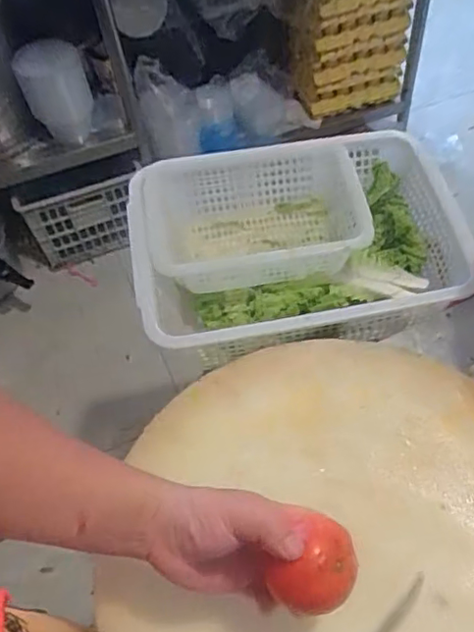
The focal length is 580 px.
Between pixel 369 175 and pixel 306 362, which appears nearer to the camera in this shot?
pixel 306 362

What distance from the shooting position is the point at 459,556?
44.3 cm

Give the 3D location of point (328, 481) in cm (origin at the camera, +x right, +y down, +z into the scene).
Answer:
(8.5, 15.3, 49.8)

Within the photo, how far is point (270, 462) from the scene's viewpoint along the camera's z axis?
0.511 m

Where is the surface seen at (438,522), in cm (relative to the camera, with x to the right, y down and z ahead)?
(17.7, 18.2, 46.5)

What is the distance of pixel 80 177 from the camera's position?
1.612m

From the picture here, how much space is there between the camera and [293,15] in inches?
61.58

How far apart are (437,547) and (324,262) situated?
0.375m

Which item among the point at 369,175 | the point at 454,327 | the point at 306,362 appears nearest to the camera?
the point at 306,362

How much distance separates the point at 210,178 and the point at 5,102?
86.0 centimetres

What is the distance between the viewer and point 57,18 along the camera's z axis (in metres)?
1.324

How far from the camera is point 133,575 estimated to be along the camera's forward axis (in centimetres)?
44.9

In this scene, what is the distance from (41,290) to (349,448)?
1400 mm

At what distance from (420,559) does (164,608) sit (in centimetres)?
21.3

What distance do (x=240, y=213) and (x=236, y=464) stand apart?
42.2 centimetres

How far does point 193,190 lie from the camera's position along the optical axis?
81.1 centimetres

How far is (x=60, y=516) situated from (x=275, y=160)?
570mm

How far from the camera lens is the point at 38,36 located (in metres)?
1.360

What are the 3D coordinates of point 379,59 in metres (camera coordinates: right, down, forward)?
(0.414, -0.691, 1.706)

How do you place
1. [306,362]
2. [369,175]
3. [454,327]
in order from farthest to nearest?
[369,175], [454,327], [306,362]

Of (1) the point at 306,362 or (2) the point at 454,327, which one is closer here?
(1) the point at 306,362

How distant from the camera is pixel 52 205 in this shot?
1.619 m
